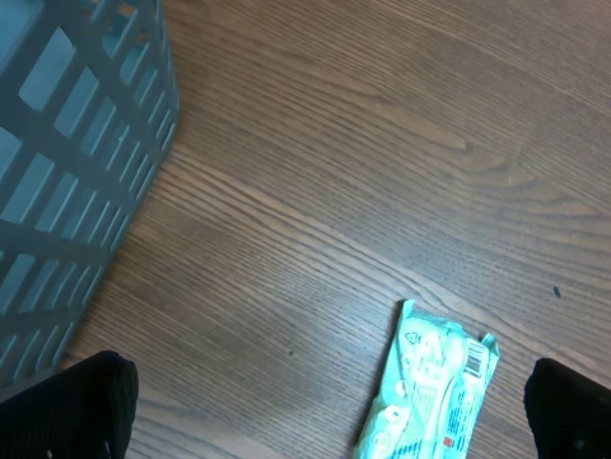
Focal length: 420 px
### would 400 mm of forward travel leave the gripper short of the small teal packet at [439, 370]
No.

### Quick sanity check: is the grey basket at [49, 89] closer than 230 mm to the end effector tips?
Yes.

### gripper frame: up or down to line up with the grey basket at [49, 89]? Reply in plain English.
The gripper should go up.

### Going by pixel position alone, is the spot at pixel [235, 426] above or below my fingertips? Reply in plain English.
In the image, the spot at pixel [235, 426] is below the fingertips.

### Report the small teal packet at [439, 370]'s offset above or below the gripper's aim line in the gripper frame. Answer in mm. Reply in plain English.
Move the gripper 144 mm down.

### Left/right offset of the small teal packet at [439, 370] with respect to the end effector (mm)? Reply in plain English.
I'd say 81 mm to the right.

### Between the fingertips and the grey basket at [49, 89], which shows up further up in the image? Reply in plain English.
The grey basket at [49, 89] is further up in the image.

